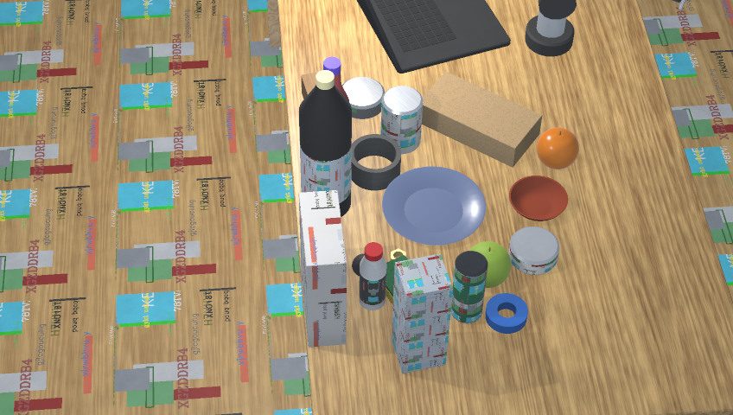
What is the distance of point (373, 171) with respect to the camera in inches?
103.97

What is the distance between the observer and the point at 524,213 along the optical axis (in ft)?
8.657

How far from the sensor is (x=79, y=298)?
3.295 meters

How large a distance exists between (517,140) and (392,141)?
22.4 centimetres

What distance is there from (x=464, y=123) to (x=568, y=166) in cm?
20.3

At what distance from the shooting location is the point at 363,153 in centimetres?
271.8

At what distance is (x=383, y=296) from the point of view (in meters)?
2.487

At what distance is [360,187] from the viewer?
2679 millimetres

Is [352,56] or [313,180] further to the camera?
[352,56]

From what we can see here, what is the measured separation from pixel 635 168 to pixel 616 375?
1.516 ft

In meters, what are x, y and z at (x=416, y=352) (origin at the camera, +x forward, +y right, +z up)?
(2.382, 0.079, -0.231)

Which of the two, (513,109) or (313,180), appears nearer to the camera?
(313,180)

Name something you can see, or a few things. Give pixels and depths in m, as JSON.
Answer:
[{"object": "can", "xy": [533, 250], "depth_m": 2.546}]

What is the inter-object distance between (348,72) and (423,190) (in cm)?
33.4

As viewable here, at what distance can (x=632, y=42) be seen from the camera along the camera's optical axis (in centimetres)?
293.6

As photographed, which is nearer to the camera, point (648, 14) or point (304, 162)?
point (304, 162)

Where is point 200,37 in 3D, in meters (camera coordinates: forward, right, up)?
(3.845, -0.428, 0.437)

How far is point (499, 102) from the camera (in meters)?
2.751
